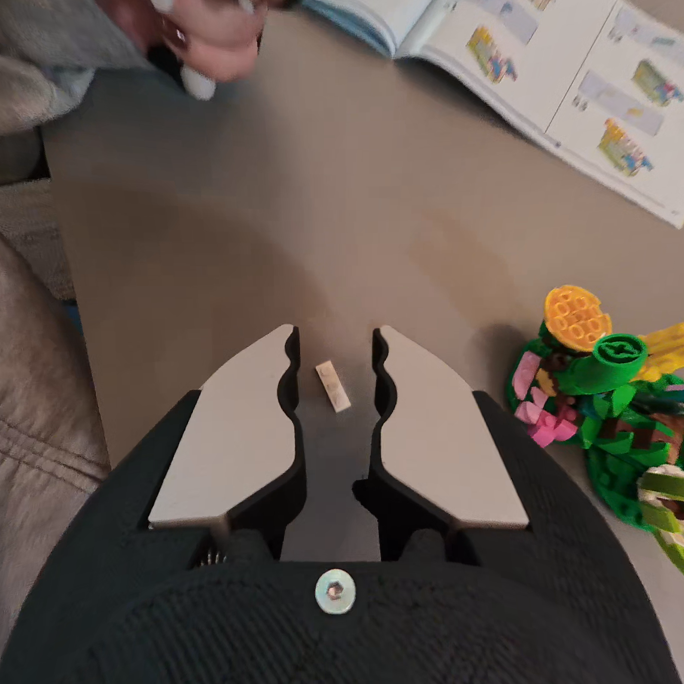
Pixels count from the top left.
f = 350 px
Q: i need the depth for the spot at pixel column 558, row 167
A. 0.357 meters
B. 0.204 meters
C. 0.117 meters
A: B. 0.204 meters
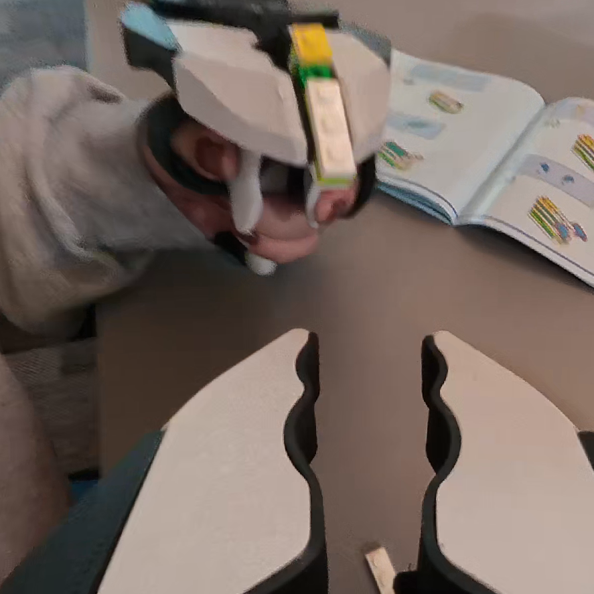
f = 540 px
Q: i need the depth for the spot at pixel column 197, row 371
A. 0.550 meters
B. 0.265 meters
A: B. 0.265 meters
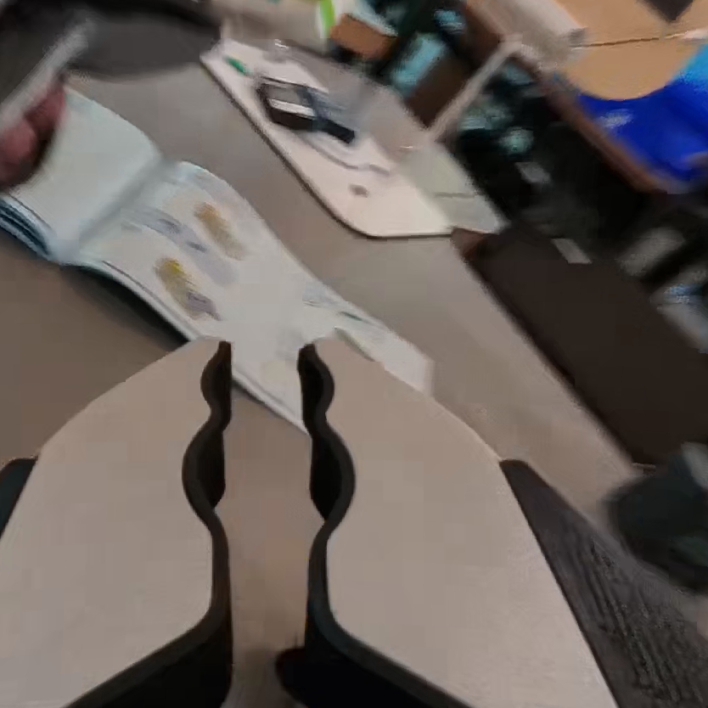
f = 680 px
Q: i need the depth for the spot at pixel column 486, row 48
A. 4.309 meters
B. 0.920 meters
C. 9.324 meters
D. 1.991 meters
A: D. 1.991 meters
